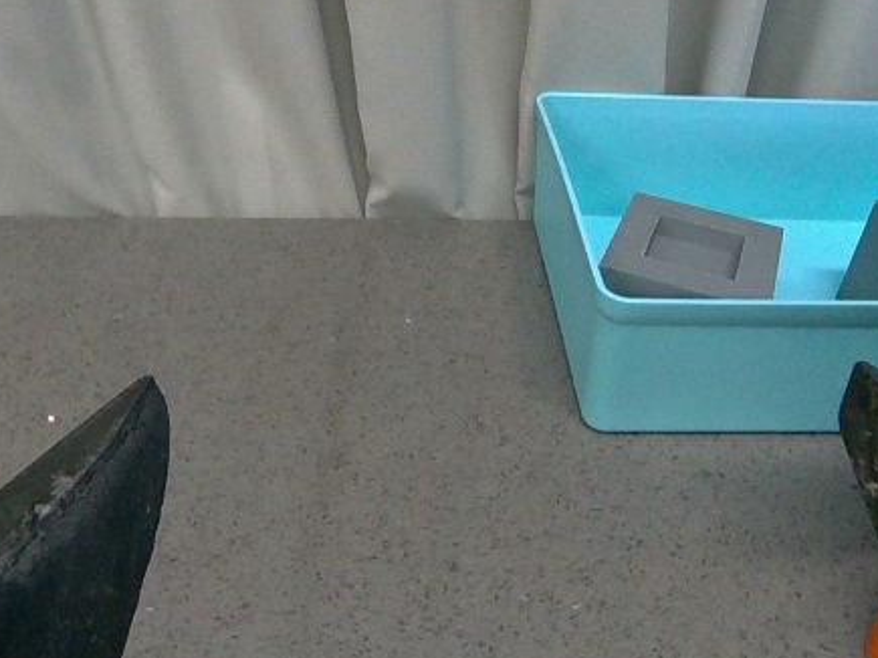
**Question:** Along the approach direction, how far is the box at 723,382 past the fingertips? Measure in millimeters. No need to be exact.
**Answer:** Around 249 mm forward.

**Question:** how much to nudge the hand left or right for the box at 723,382
Measure in millimeters. No need to be exact.
**Answer:** For the box at 723,382: 149 mm to the right.

**Question:** How far should the hand move laterally to line up with the gray cube at 673,247? Measure in millimeters. No need to be exact.
**Answer:** Looks like 140 mm to the right.

**Question:** Estimate the distance between the camera and the gray cube at 673,247. Measure in millimeters. No need to be exact.
**Answer:** About 475 mm.

